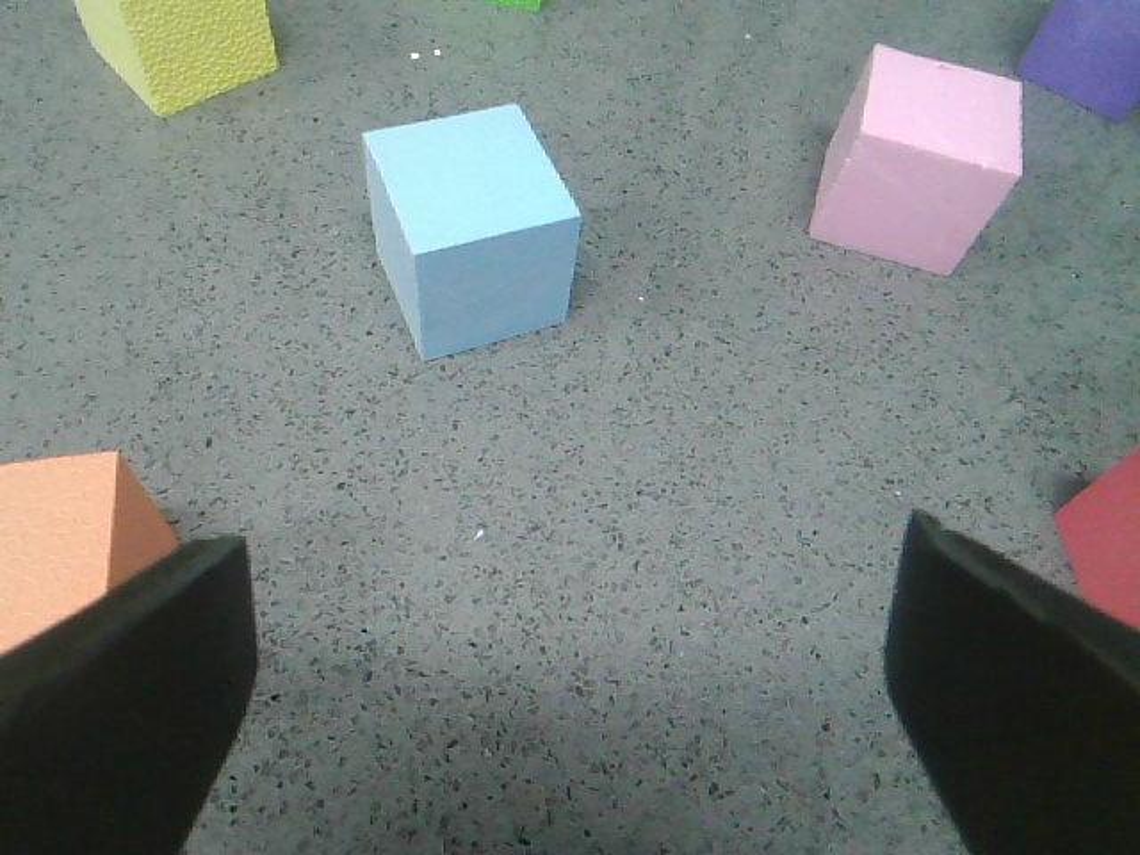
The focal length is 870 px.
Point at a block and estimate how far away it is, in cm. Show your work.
Position in the image: (923, 152)
Opposite edges: (896, 260), (951, 64)
Size in the image = √((951 − 896)² + (260 − 64)²) = 204 px
Physical size ≈ 8.1 cm
Distance from the camera = focal length × physical size ÷ size in the image = 870 × 8.1 ÷ 204 = 34.5 cm
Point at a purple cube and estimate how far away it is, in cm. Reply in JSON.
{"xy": [1082, 54], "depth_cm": 44.1}
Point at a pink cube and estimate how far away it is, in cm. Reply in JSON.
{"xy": [1098, 524], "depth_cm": 29.6}
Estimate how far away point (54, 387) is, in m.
0.309
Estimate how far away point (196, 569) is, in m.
0.086
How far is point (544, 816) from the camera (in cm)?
24.9
